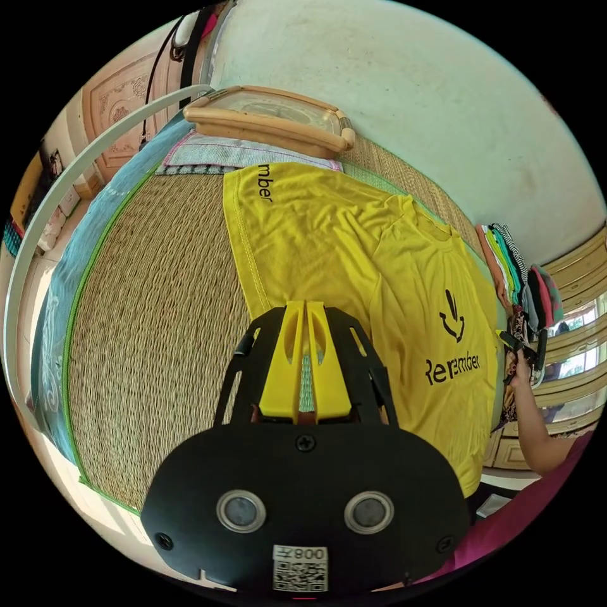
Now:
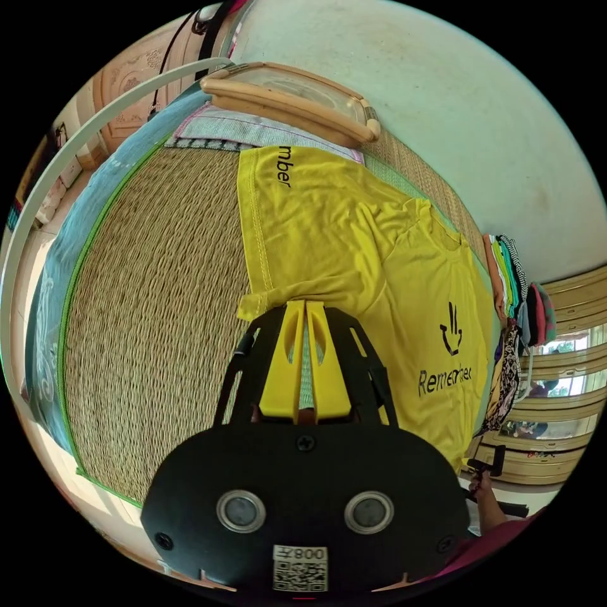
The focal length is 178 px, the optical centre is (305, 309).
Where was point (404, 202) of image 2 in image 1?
[386, 199]
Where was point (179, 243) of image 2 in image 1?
[171, 260]
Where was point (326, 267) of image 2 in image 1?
[312, 269]
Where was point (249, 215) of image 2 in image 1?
[237, 232]
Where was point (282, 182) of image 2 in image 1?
[264, 198]
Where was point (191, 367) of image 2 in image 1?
[185, 373]
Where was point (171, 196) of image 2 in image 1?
[163, 219]
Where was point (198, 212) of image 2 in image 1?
[188, 231]
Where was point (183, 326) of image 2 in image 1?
[176, 335]
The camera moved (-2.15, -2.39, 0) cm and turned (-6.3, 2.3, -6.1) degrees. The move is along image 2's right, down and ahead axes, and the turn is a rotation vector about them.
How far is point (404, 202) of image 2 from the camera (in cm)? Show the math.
In image 1: (386, 199)
Lens distortion: too large to triangulate
Estimated depth ~ 33.0 cm
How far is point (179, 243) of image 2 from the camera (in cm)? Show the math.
In image 1: (171, 260)
Lens distortion: too large to triangulate
Estimated depth ~ 17.0 cm
